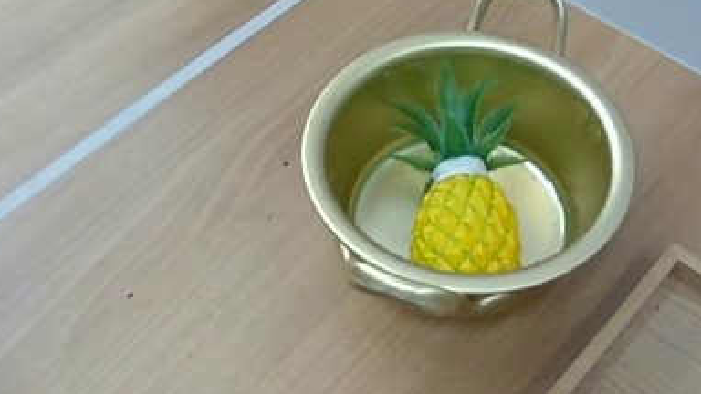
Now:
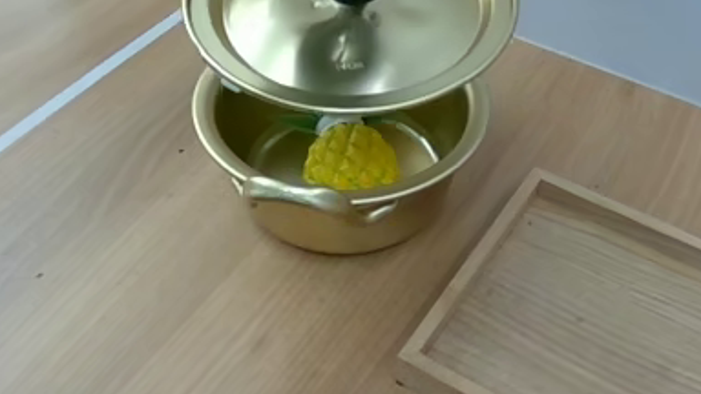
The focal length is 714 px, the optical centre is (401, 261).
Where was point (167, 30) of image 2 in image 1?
[285, 10]
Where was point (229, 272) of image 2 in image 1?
[322, 319]
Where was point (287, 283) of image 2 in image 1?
[382, 341]
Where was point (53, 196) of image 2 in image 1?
[152, 202]
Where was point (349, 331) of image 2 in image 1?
out of view
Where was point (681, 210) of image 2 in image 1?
out of view
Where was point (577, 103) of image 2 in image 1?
out of view
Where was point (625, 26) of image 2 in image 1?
out of view
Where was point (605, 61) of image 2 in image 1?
out of view
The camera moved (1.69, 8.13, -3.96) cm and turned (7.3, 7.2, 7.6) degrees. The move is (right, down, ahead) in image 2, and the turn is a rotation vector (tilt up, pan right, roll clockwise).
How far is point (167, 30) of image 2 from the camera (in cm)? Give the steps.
Match in image 1: (285, 10)
Lens distortion: small
With the camera's turn undone = (285, 10) rotated by (-7.3, -7.2, -7.6) degrees = (170, 125)
Parallax in y = 125 - 30 = 95 px
Pixels from centre = 125 - 261 = -136 px
Depth = (focal length * move down - pixels from centre * move ahead) / parallax = (714 * 8.13 - (-136) * (-3.96)) / 95 = (5804.82 - 538.56) / 95 = 5266.26 / 95 = 55.4 cm
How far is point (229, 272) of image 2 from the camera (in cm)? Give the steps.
Match in image 1: (322, 319)
Lens distortion: small
With the camera's turn undone = (322, 319) rotated by (-7.3, -7.2, -7.6) degrees = (242, 431)
Parallax in y = 431 - 272 = 159 px
Pixels from centre = 431 - 261 = 170 px
Depth = (focal length * move down - pixels from centre * move ahead) / parallax = (714 * 8.13 - 170 * (-3.96)) / 159 = (5804.82 - (-673.2)) / 159 = 6478.02 / 159 = 40.7 cm
